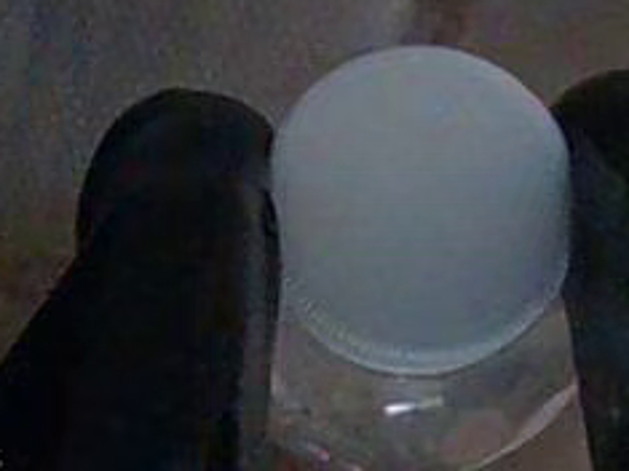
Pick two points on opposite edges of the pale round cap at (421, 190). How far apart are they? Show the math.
Actual span ≈ 2.9 cm
Endpoints: (421, 46), (421, 373)
Apparent span = 373 - 46 = 327 px
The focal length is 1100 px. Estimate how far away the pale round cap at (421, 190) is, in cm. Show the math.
Distance = focal length · actual span / apparent span = 1100 · 2.9 / 327 = 9.8 cm
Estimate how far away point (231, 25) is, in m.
0.666
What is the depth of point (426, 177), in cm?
9.6
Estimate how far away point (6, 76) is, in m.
0.713
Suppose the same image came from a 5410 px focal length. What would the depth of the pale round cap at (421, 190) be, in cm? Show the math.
Distance = focal length · actual span / apparent span = 5410 · 2.9 / 327 = 48.0 cm
